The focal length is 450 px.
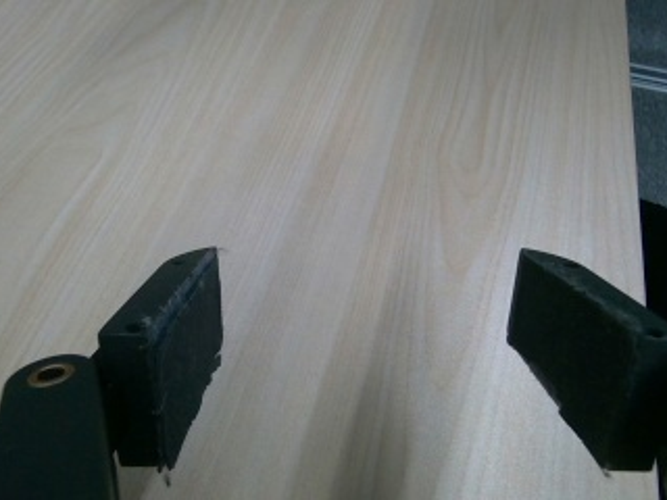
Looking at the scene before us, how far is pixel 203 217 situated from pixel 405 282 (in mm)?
85

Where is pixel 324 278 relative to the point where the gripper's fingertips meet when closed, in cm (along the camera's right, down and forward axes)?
(-1.2, 0.3, 5.7)

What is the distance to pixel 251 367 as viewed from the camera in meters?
0.154

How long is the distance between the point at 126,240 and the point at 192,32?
13.2 cm

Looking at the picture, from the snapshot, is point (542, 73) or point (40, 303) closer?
point (40, 303)

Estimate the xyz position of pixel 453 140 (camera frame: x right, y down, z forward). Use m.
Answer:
(0.054, -0.050, 0.206)

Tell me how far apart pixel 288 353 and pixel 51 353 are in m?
0.083

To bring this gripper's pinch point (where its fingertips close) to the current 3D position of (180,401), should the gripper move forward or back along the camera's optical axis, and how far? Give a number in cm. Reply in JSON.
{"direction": "back", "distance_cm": 3.6}

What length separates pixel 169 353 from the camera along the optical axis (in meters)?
0.073

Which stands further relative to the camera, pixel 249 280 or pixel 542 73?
pixel 542 73

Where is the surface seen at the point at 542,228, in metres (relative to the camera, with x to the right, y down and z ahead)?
(0.084, -0.009, 0.183)

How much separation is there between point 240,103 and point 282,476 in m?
0.163

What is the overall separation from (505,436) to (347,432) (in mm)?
50

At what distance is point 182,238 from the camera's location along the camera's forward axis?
179mm

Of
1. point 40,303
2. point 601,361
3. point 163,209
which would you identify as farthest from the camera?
point 163,209

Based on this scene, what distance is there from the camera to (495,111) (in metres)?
0.216

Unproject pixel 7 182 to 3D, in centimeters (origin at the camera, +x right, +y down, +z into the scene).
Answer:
(-14.1, -2.9, 19.2)

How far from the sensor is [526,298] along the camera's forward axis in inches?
3.77

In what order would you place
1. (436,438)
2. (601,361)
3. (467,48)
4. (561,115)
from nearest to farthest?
(601,361) → (436,438) → (561,115) → (467,48)

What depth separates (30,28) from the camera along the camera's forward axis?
0.802 feet

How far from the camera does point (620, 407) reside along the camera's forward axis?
0.232 ft

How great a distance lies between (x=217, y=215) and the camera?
0.184m

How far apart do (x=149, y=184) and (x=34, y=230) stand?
4.8cm

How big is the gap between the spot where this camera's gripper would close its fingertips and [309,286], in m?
0.058

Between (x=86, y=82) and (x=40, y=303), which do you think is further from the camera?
(x=86, y=82)

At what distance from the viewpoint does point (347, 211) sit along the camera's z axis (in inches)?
7.32

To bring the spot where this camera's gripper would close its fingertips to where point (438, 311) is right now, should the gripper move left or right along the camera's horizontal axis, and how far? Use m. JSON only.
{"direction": "right", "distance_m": 0.030}
